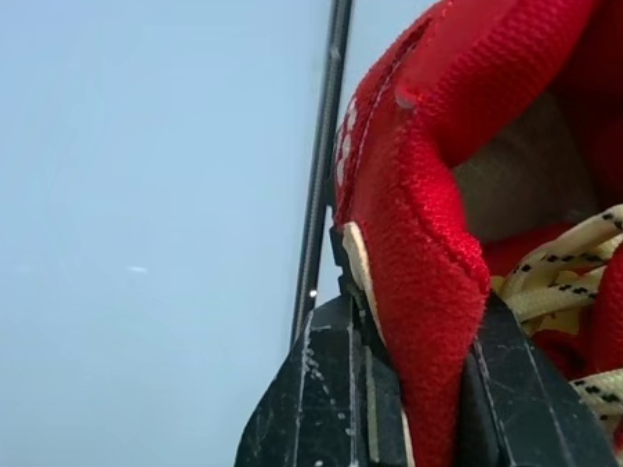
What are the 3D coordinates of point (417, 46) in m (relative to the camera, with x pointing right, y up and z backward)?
(0.016, 0.028, -0.082)

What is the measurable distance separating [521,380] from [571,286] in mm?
24

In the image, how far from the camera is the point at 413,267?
6.6 centimetres

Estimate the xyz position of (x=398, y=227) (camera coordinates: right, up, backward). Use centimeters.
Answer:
(1.1, 0.1, -6.9)

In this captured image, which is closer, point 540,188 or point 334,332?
point 334,332

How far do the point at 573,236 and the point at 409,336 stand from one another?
3.1 cm

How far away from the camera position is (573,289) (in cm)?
7.7

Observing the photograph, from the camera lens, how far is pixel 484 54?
0.068m

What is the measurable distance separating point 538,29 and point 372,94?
0.029 metres

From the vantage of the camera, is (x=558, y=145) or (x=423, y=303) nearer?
(x=423, y=303)

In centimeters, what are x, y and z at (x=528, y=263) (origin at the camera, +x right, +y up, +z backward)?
(3.4, -0.5, -8.3)

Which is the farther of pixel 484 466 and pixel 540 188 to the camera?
pixel 540 188

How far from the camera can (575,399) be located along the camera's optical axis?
6.0cm

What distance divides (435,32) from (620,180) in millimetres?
41

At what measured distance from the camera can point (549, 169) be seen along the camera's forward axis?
10.1cm

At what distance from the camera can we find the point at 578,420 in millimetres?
58

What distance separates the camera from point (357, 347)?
0.226 ft

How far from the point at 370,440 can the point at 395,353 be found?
12mm

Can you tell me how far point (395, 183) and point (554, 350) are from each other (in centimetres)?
3.6

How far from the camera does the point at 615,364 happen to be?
69mm

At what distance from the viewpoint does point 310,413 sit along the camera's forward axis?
6.1cm
